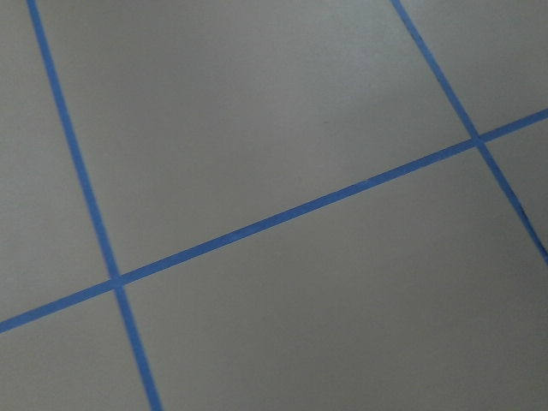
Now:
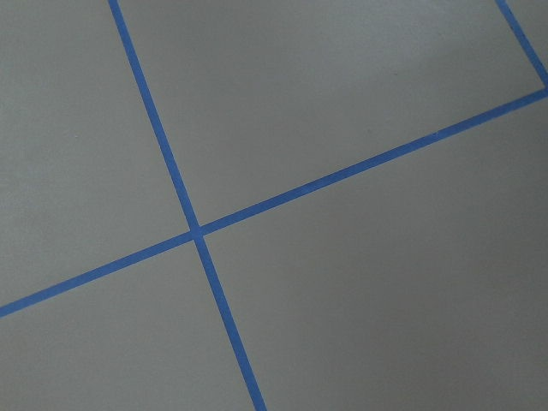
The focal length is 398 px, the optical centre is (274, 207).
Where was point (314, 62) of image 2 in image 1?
[247, 109]
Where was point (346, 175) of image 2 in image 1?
[275, 223]
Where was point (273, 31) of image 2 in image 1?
[207, 77]
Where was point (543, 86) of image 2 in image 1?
[469, 137]
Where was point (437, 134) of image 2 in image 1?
[366, 181]
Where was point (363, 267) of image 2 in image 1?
[290, 319]
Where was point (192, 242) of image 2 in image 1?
[111, 292]
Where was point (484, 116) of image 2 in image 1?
[412, 165]
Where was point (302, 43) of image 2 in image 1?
[236, 89]
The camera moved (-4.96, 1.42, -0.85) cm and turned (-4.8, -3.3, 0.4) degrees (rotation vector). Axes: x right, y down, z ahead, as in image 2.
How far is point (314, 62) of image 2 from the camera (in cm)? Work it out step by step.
Match in image 1: (247, 109)
Lens distortion: small
With the camera's turn undone = (247, 109) rotated by (4.8, 3.3, -0.4) degrees = (269, 73)
Disparity in x = 269 − 314 = -45 px
Pixels from centre = 269 − 274 = -5 px
Depth = (focal length × move right − pixels from centre × move ahead) / disparity = (398 × (-4.96) − (-5) × (-0.85)) / (-45) = (-1974.08 − 4.25) / (-45) = -1978.33 / (-45) = 44.0 cm
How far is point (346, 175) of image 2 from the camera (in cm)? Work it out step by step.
Match in image 1: (275, 223)
Lens distortion: small
With the camera's turn undone = (275, 223) rotated by (4.8, 3.3, -0.4) degrees = (298, 190)
Disparity in x = 298 − 346 = -48 px
Pixels from centre = 298 − 274 = 24 px
Depth = (focal length × move right − pixels from centre × move ahead) / disparity = (398 × (-4.96) − 24 × (-0.85)) / (-48) = (-1974.08 − (-20.4)) / (-48) = -1953.68 / (-48) = 40.7 cm
